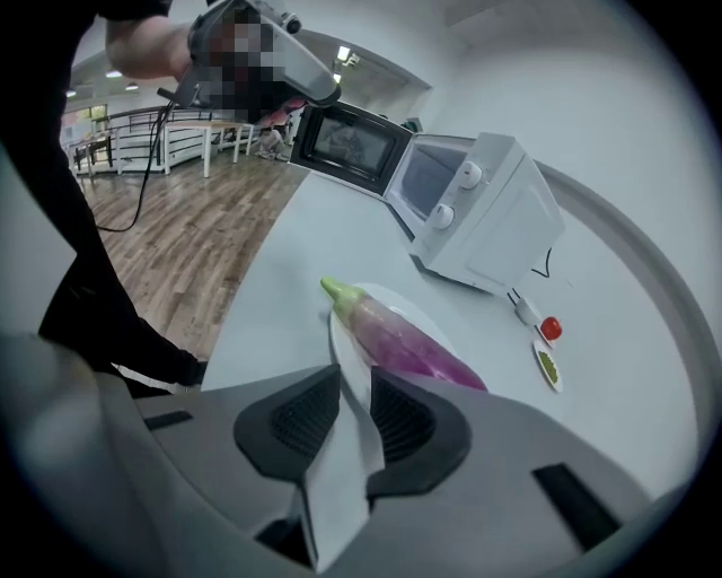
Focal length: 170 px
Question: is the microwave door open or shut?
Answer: the microwave door is wide open.

Question: Verify: the spot at (407,309) has smaller depth from the camera than the white plate located at (343,339).
Answer: No

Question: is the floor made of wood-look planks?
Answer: yes, it is

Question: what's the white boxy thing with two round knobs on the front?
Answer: a microwave

